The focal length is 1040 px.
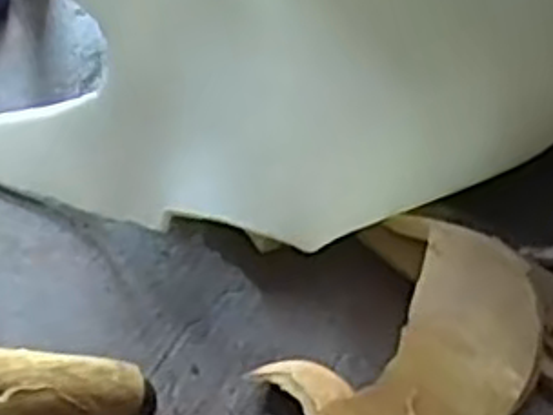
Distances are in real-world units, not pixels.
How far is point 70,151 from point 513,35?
345 mm

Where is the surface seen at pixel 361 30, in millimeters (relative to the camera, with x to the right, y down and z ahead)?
(59, -125, 727)

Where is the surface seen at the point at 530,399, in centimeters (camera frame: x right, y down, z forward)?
(17.2, 13.0, 71.3)

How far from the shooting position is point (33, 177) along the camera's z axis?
2.669 feet

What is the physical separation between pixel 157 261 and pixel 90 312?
65 mm

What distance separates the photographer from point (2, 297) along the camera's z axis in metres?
0.756

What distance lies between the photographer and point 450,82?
0.758 m

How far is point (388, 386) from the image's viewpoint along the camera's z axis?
0.670 m

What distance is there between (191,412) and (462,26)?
334 millimetres

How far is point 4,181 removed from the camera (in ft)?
2.701

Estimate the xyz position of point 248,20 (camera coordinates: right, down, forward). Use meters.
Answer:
(-0.020, -0.129, 0.714)

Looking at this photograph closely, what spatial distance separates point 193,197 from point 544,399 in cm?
27.6

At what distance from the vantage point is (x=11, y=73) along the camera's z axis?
912mm

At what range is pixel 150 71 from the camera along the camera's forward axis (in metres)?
0.766

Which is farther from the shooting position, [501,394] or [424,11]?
[424,11]

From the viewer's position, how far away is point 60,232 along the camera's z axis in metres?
0.794

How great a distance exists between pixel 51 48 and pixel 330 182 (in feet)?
1.161

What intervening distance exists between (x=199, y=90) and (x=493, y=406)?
290mm

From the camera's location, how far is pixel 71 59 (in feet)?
3.071

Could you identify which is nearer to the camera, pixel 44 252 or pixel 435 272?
pixel 435 272

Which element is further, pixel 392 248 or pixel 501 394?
pixel 392 248
